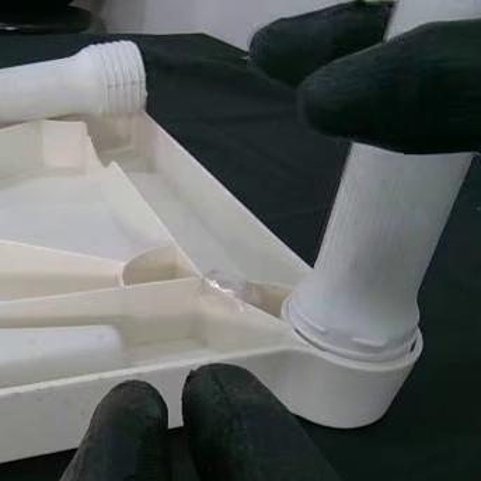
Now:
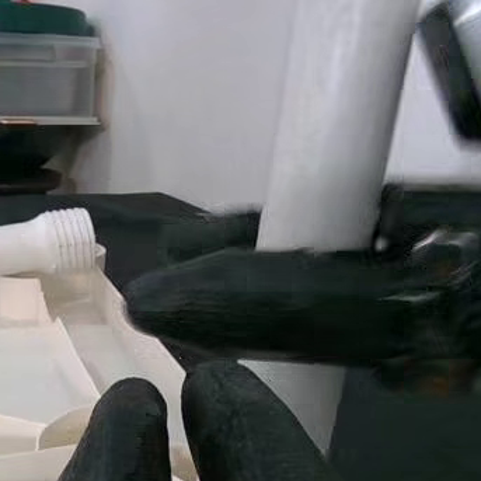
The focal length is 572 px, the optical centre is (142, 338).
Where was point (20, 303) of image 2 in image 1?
[65, 149]
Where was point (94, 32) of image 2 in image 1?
out of view
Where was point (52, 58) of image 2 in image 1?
out of view
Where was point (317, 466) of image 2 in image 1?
on the gripper
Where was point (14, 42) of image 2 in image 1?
out of view
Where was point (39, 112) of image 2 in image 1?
out of view
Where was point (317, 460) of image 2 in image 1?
on the gripper
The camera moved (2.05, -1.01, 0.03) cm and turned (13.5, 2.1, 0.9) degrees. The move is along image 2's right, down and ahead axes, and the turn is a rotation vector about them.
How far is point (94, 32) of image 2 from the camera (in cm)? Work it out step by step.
Match in image 1: out of view, so can't triangulate
Estimated depth ≈ 105.4 cm
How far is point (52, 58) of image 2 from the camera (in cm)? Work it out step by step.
Match in image 1: out of view, so can't triangulate
Estimated depth ≈ 100.4 cm
